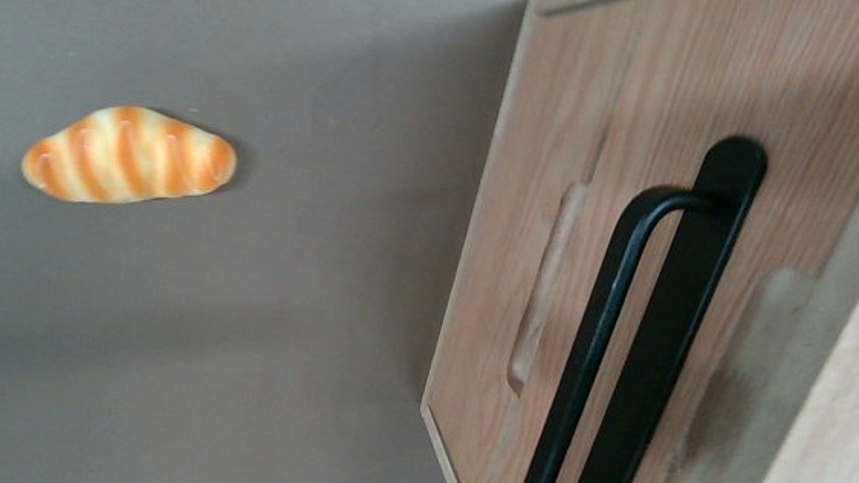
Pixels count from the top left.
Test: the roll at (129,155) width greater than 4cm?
yes

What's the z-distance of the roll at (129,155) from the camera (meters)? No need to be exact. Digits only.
0.39

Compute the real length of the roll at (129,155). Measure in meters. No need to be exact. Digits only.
0.14

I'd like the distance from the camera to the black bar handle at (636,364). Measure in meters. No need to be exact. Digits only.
0.24

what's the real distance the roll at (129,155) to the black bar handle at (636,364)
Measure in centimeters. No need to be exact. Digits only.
33

